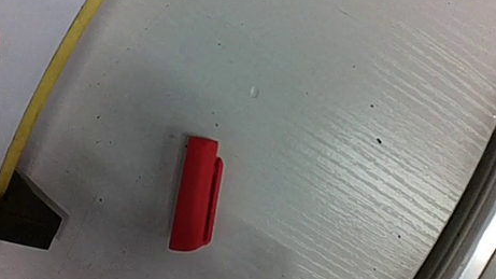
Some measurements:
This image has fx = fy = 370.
Before I do anything, I need to know how wide the red marker cap is. [inches] Digits only.
=> 0.6
longest dimension the red marker cap
[inches] Digits only.
=> 1.6
